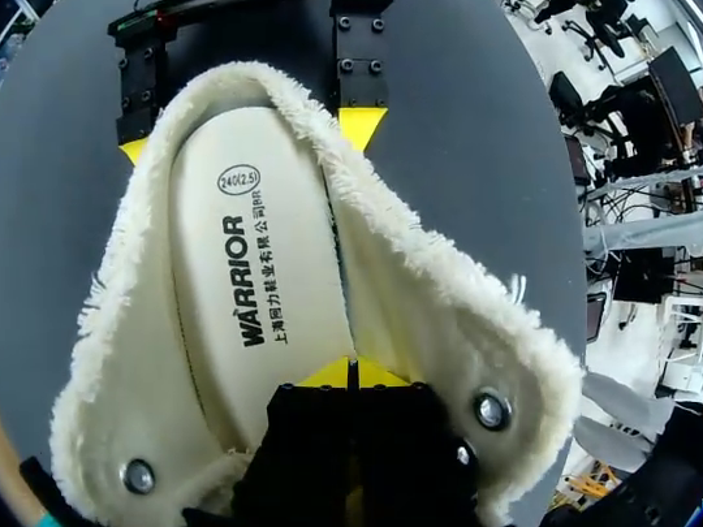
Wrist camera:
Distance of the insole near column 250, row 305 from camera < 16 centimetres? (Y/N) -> Y.
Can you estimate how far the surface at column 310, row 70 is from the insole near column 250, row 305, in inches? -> Somewhere around 5.0 inches.
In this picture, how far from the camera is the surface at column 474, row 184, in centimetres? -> Estimated at 14.2 centimetres.
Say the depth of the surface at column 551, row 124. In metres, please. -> Somewhere near 0.160 metres.
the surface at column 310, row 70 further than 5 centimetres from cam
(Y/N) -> Y.
